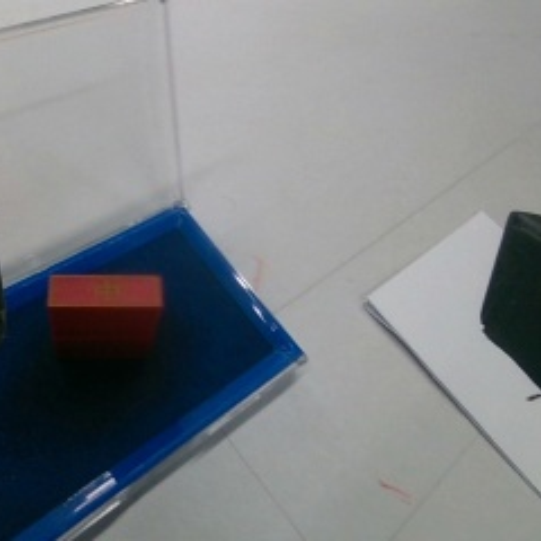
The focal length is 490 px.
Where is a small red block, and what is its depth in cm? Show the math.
Location: (107, 314)
Edges: (48, 315), (161, 315)
Span in pixels = 161 - 48 = 113 px
Real span: about 3.2 cm
Distance from the camera = focal length * real span / span in pixels = 490 * 3.2 / 113 = 13.9 cm
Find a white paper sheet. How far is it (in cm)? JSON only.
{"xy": [474, 350], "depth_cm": 22.3}
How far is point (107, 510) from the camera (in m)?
0.162
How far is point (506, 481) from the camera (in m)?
0.195
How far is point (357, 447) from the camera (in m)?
0.191
